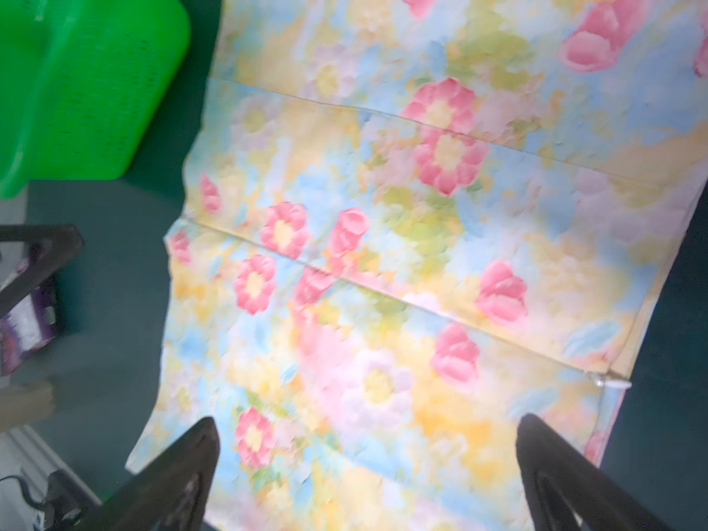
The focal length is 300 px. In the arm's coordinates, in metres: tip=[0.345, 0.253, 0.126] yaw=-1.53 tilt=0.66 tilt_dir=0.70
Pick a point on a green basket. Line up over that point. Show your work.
Green basket: pixel (55, 73)
Going straight down, the gripper lands at: (434, 356)
Gap right in the picture ~ -0.271 m
Gap up in the picture ~ 0.196 m
Picture right, in the arm's axes = (cos(yaw), sin(yaw)) = (cos(-1.53), sin(-1.53)) = (0.041, -0.999)
Picture up, in the arm's axes = (-sin(yaw), cos(yaw)) = (0.999, 0.041)
Move = gap right * picture right + gap up * picture up = -0.271 * (0.041, -0.999) + 0.196 * (0.999, 0.041) = (0.185, 0.279) m
Target = tip + move = (0.345, 0.253) + (0.185, 0.279) = (0.530, 0.532) m
Distance to move = sqrt(0.185**2 + 0.279**2) = 0.335 m
Lined up before moving (within 0.02 m)? 0.335 >= 0.02, so no
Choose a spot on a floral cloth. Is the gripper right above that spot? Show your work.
Floral cloth: pixel (448, 165)
Going straight down, the gripper lands at: (434, 356)
Gap right in the picture ~ 0.010 m
Gap up in the picture ~ 0.118 m
Picture right, in the arm's axes = (cos(yaw), sin(yaw)) = (cos(-1.53), sin(-1.53)) = (0.041, -0.999)
Picture up, in the arm's axes = (-sin(yaw), cos(yaw)) = (0.999, 0.041)
Move = gap right * picture right + gap up * picture up = 0.010 * (0.041, -0.999) + 0.118 * (0.999, 0.041) = (0.118, -0.005) m
Target = tip + move = (0.345, 0.253) + (0.118, -0.005) = (0.463, 0.248) m
Distance to move = sqrt(0.118**2 + (-0.005)**2) = 0.118 m
Lined up (within 0.02 m)? 0.118 >= 0.02, so no
